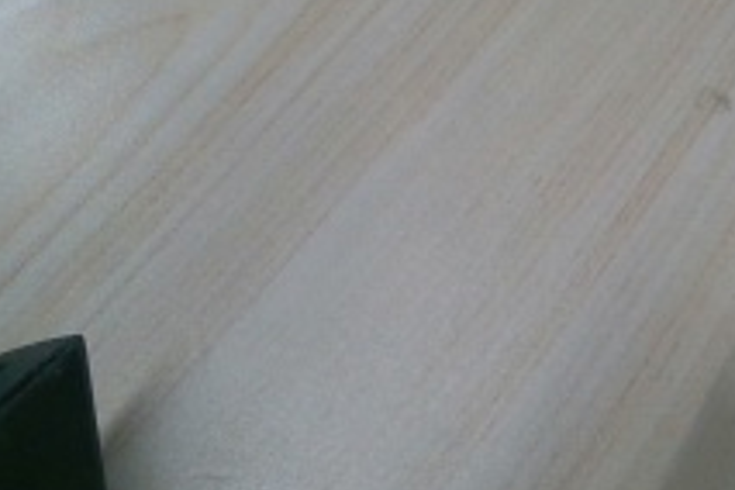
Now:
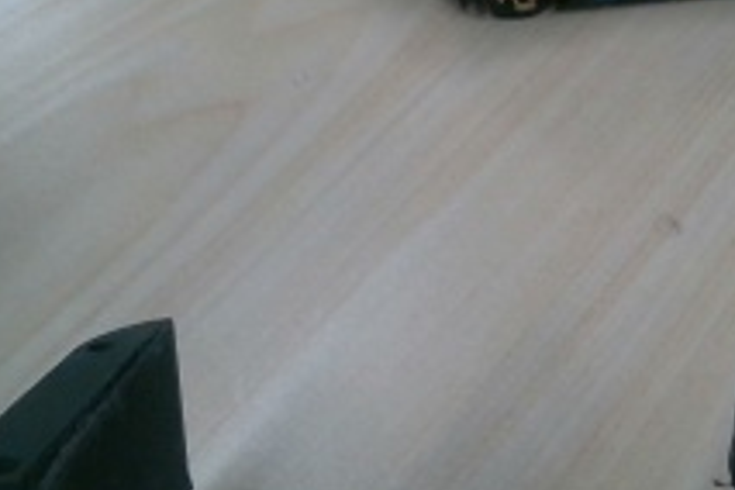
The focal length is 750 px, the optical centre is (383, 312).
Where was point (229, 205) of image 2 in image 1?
[173, 130]
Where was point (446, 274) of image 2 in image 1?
[442, 183]
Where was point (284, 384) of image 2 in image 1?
[249, 333]
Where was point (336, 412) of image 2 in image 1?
[316, 360]
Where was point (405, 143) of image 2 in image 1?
[381, 39]
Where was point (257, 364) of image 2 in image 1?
[214, 311]
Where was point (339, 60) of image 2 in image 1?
out of view
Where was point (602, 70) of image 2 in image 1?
out of view
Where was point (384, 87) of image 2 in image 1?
out of view
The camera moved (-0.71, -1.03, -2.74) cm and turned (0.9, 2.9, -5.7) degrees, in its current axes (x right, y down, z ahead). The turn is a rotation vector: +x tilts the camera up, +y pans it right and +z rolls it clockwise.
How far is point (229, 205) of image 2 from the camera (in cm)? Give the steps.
Match in image 1: (173, 130)
Lens distortion: small
With the camera's turn undone = (173, 130) rotated by (-0.9, -2.9, 5.7) degrees = (151, 118)
Disparity in y = 118 − 205 = -87 px
Pixels from centre = 118 − 312 = -194 px
Depth = (focal length × move down − pixels from centre × move ahead) ÷ disparity = (750 × (-1.03) − (-194) × (-2.74)) ÷ (-87) = (-772.5 − 531.56) ÷ (-87) = -1304.06 ÷ (-87) = 15.0 cm
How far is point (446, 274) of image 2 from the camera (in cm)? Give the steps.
Match in image 1: (442, 183)
Lens distortion: small
With the camera's turn undone = (442, 183) rotated by (-0.9, -2.9, 5.7) degrees = (416, 200)
Disparity in y = 200 − 274 = -74 px
Pixels from centre = 200 − 312 = -112 px
Depth = (focal length × move down − pixels from centre × move ahead) ÷ disparity = (750 × (-1.03) − (-112) × (-2.74)) ÷ (-74) = (-772.5 − 306.88) ÷ (-74) = -1079.38 ÷ (-74) = 14.6 cm
